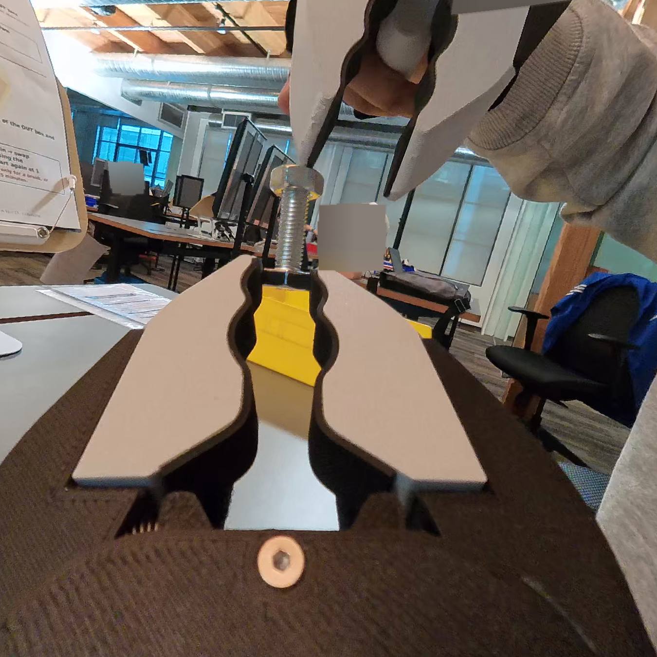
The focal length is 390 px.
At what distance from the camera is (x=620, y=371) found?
2.01m

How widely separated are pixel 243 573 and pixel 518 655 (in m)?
0.03

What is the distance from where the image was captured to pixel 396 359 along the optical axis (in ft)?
0.29

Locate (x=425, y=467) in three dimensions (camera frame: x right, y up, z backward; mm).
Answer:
(15, -23, -69)

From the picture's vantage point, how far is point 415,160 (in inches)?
4.82

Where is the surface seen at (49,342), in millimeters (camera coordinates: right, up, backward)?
(-351, -16, -459)

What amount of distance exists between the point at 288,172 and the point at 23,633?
12.1 centimetres

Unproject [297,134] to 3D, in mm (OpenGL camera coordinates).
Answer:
(-11, 65, -124)

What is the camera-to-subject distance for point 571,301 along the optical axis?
2.41 m

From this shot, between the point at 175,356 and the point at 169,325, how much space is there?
0.040ft

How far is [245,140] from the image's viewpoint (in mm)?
1153

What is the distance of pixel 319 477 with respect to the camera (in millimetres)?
81

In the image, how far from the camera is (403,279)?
6.018 feet

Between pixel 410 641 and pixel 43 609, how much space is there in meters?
0.04

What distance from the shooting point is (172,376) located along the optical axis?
80mm

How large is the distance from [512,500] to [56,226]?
1.615ft

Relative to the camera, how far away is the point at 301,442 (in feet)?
1.34
